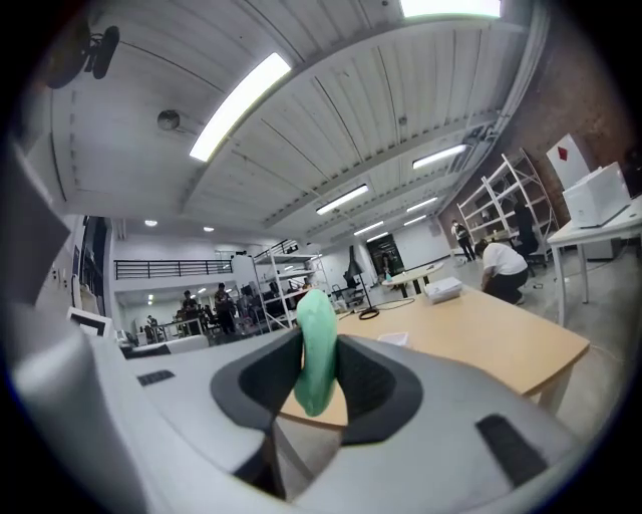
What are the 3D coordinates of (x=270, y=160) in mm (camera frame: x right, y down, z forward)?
(-760, -1444, 2010)

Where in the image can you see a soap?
(394,340)

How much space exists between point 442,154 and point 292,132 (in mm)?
2805

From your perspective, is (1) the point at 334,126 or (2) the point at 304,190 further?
(2) the point at 304,190

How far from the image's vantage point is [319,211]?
3353 mm

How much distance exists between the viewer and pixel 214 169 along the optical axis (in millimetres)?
1525

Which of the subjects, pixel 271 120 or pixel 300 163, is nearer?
pixel 271 120

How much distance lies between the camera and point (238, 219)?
3226 mm

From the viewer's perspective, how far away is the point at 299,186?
112.70 inches

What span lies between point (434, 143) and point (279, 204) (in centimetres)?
367.5

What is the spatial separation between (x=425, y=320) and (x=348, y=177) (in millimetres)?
2824

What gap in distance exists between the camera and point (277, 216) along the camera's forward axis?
11.787ft

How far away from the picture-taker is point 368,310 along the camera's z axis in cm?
105.7

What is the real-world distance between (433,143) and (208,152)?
12.835ft

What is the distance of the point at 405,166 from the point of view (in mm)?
3026

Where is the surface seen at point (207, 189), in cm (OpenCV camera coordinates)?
(-187.0, -109.2, 203.5)

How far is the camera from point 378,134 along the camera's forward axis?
1986 mm

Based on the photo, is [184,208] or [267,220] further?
[267,220]
